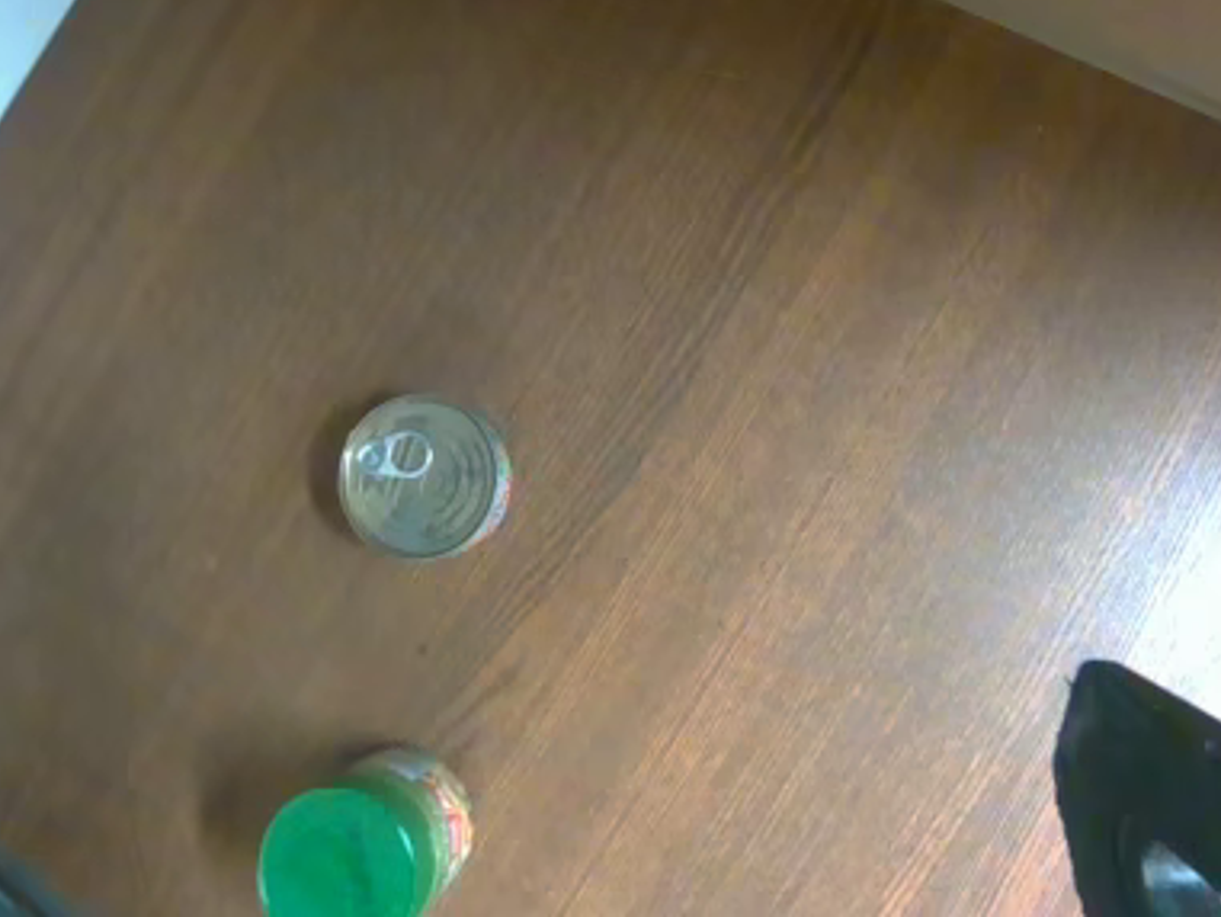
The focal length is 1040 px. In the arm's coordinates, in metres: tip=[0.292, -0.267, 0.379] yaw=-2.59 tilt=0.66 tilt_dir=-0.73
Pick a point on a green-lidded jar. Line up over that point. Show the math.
Green-lidded jar: pixel (370, 838)
Spot straight below the gripper: (716, 580)
Error right in the picture: about -0.130 m
Error up in the picture: about -0.096 m
Picture right, in the arm's axes = (cos(yaw), sin(yaw)) = (cos(-2.59), sin(-2.59)) = (-0.852, -0.524)
Picture up, in the arm's axes = (-sin(yaw), cos(yaw)) = (0.524, -0.852)
Move = error right * picture right + error up * picture up = -0.130 * (-0.852, -0.524) + (-0.096) * (0.524, -0.852) = (0.060, 0.150) m
Target = tip + move = (0.292, -0.267) + (0.060, 0.150) = (0.352, -0.117) m
Distance to move = sqrt(0.060^2 + 0.150^2) = 0.162 m
Lined up before moving (within 0.02 m)? 0.162 >= 0.02, so no
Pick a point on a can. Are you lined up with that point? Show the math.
Can: pixel (421, 456)
Spot straight below the gripper: (716, 580)
Error right in the picture: about -0.130 m
Error up in the picture: about 0.054 m
Picture right, in the arm's axes = (cos(yaw), sin(yaw)) = (cos(-2.59), sin(-2.59)) = (-0.852, -0.524)
Picture up, in the arm's axes = (-sin(yaw), cos(yaw)) = (0.524, -0.852)
Move = error right * picture right + error up * picture up = -0.130 * (-0.852, -0.524) + 0.054 * (0.524, -0.852) = (0.139, 0.022) m
Target = tip + move = (0.292, -0.267) + (0.139, 0.022) = (0.431, -0.245) m
Distance to move = sqrt(0.139^2 + 0.022^2) = 0.141 m
Lined up (within 0.02 m)? 0.141 >= 0.02, so no
